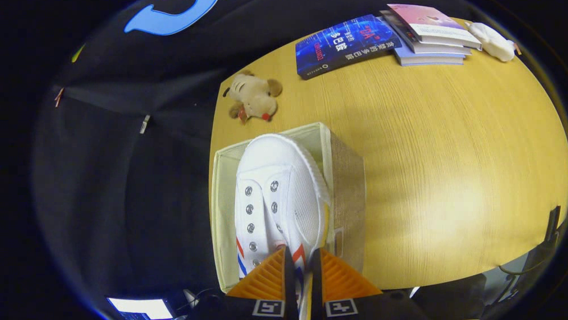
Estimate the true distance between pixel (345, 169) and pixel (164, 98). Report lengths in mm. About 976 mm
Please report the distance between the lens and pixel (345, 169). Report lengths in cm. About 21.9 cm
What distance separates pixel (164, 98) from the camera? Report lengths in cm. About 77.2 cm
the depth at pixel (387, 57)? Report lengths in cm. About 32.3 cm
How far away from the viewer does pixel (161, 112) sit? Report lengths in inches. About 32.9 in
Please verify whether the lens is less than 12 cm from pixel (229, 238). No
